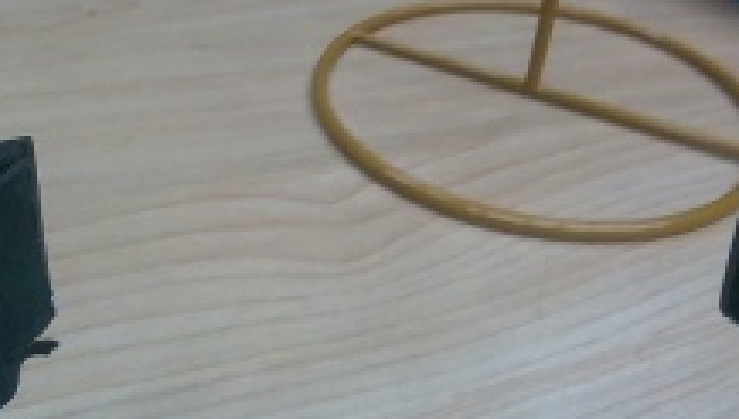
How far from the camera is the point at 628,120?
261 millimetres

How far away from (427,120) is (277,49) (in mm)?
77

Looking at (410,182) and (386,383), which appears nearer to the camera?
(386,383)

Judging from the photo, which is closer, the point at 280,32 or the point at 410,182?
the point at 410,182

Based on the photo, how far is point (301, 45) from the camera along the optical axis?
0.979 ft

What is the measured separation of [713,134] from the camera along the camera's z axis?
0.855 ft

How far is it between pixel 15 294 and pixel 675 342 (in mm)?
155

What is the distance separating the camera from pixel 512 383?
0.569 ft

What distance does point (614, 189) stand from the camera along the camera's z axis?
0.233 meters

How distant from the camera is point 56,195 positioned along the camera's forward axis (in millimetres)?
214

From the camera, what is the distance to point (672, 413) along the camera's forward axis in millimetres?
170

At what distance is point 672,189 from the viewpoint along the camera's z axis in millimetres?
235

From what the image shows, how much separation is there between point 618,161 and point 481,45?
8.7 centimetres

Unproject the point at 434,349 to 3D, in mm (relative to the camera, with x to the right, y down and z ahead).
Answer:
(15, 33, 179)

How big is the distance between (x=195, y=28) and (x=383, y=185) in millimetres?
131

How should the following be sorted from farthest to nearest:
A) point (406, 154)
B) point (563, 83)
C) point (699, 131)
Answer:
point (563, 83)
point (699, 131)
point (406, 154)

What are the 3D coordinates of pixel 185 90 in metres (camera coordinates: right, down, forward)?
(-0.068, -0.044, 0.266)
